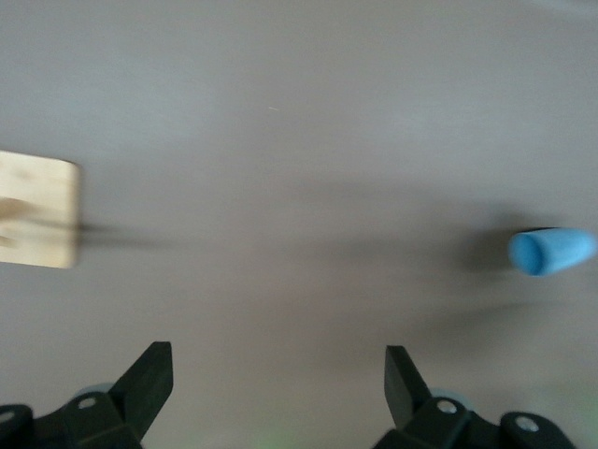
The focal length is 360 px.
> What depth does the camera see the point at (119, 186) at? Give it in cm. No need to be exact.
54 cm
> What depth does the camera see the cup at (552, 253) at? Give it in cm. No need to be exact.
58 cm
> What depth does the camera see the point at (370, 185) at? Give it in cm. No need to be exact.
59 cm
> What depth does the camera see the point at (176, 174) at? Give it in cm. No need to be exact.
54 cm
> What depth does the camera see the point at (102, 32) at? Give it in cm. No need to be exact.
49 cm
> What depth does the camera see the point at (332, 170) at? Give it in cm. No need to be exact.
58 cm
